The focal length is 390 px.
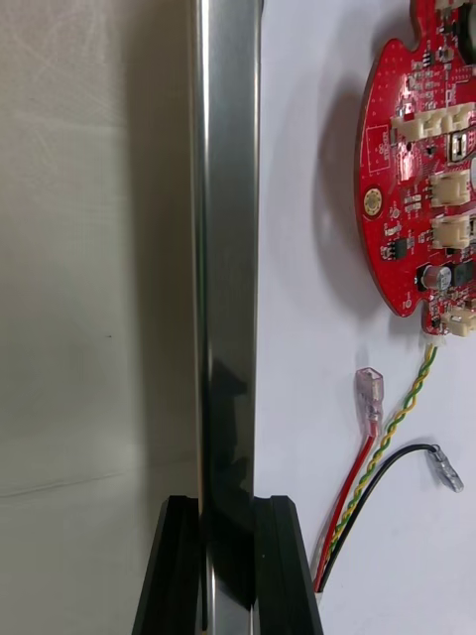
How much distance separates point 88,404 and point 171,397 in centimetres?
2.3

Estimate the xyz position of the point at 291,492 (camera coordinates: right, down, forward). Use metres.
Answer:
(0.023, 0.067, 0.149)

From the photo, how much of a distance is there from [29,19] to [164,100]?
0.102 ft

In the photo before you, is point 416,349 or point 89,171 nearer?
point 89,171

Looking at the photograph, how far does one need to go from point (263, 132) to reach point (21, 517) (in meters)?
0.128

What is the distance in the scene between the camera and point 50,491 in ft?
0.364

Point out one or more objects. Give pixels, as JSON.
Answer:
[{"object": "thin black cable", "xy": [396, 454]}]

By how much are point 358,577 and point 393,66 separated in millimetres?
196

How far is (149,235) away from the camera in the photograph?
0.337ft

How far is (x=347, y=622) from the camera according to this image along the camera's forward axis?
0.584 feet

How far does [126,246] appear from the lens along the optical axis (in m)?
0.101

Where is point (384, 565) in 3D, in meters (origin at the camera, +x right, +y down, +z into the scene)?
(0.070, 0.112, 0.176)

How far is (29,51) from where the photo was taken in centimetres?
8.3

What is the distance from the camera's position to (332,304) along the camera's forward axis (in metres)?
0.131

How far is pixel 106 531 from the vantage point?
0.395 feet

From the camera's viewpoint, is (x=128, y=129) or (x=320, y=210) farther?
(x=320, y=210)

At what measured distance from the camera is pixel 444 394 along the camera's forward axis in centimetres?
15.8

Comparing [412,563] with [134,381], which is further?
[412,563]
